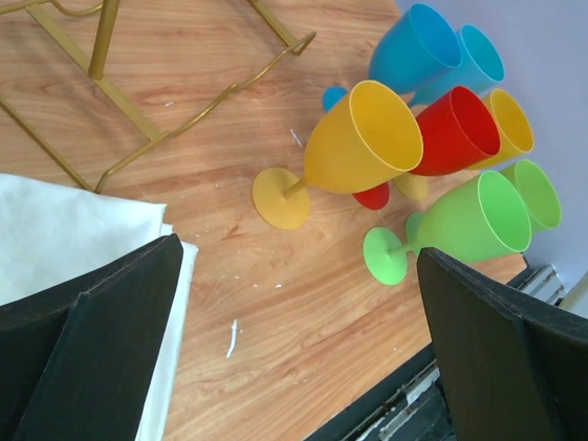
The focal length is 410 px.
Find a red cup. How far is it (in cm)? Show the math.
Pixel: (459, 131)
Edges: (433, 102), (462, 168)
Apparent size = √((462 - 433)² + (168 - 102)²) = 72 px
True size ≈ 7.6 cm
Depth = focal length · true size / apparent size = 410 · 7.6 / 72 = 43.3 cm
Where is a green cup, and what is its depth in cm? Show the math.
Pixel: (537, 191)
Edges: (518, 162), (553, 227)
Apparent size = √((553 - 518)² + (227 - 162)²) = 74 px
True size ≈ 8.0 cm
Depth = focal length · true size / apparent size = 410 · 8.0 / 74 = 44.3 cm
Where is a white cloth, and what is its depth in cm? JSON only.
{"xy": [31, 234], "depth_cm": 29.9}
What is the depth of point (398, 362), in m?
0.47
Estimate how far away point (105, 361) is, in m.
0.09
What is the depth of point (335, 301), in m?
0.45
